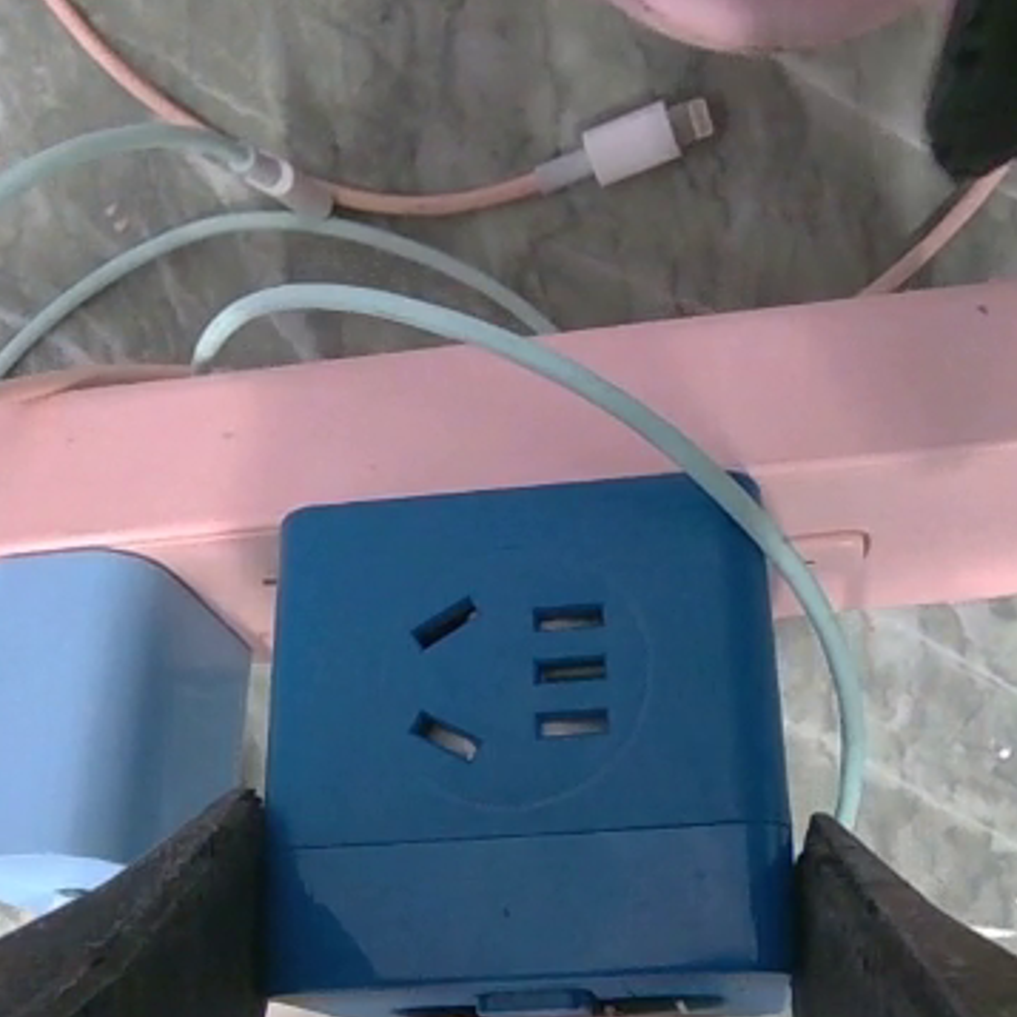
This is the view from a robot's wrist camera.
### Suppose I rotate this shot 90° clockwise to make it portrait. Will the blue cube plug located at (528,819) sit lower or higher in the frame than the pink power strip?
Higher.

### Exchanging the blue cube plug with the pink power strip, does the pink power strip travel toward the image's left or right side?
Left.

